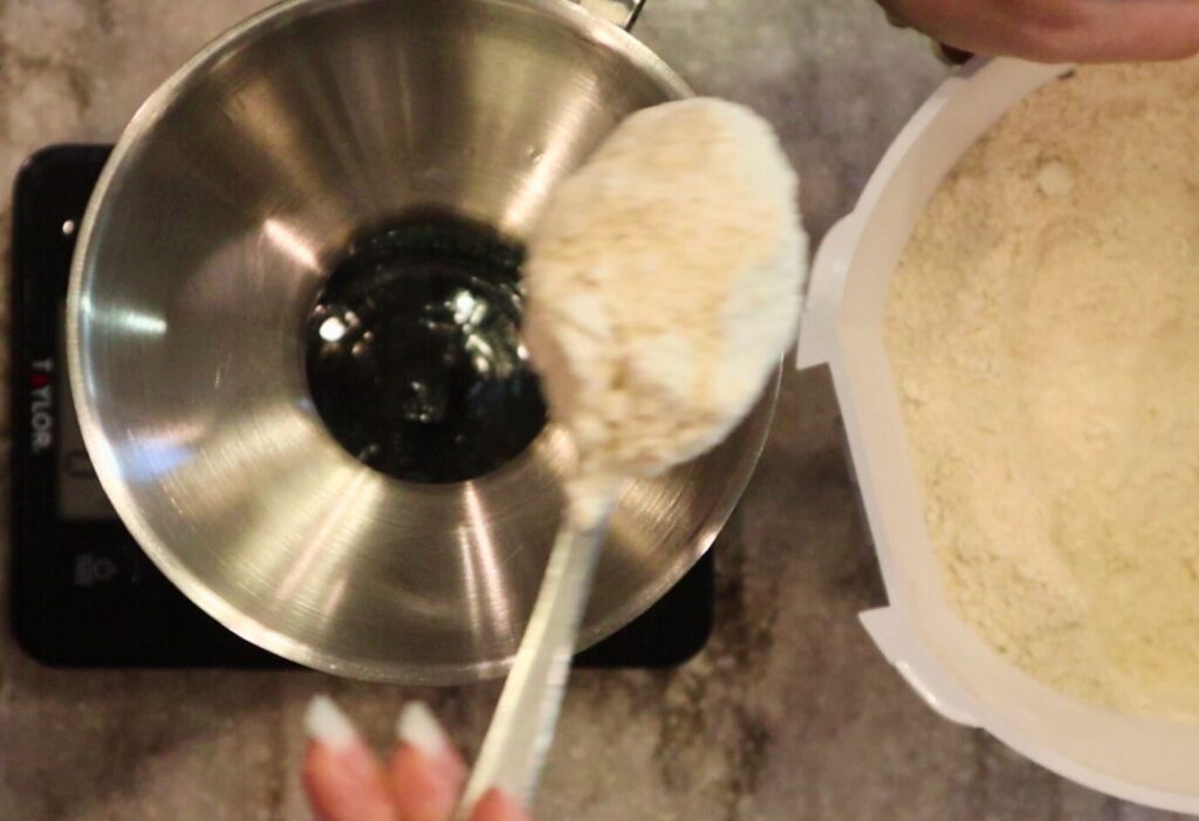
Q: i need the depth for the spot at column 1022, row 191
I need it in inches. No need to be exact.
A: Its depth is about 19 in.
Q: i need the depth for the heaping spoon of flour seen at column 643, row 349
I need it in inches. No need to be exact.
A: Its depth is about 15 in.
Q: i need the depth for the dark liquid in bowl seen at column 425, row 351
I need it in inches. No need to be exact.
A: Its depth is about 20 in.
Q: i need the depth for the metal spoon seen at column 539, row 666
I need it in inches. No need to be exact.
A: Its depth is about 15 in.
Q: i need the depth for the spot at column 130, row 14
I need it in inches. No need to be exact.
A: Its depth is about 20 in.
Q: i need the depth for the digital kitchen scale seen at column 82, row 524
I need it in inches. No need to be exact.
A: Its depth is about 19 in.
